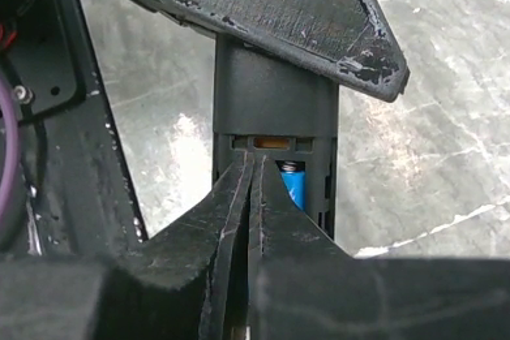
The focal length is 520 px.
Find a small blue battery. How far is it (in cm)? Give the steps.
Location: (296, 176)
Edges: (289, 161), (304, 207)
Apparent size = √((304 − 289)² + (207 − 161)²) = 48 px
Actual size ≈ 1.4 cm
Distance = focal length × actual size ÷ apparent size = 520 × 1.4 ÷ 48 = 15.2 cm
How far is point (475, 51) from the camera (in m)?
0.309
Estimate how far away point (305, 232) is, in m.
0.089
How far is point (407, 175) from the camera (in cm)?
29.4
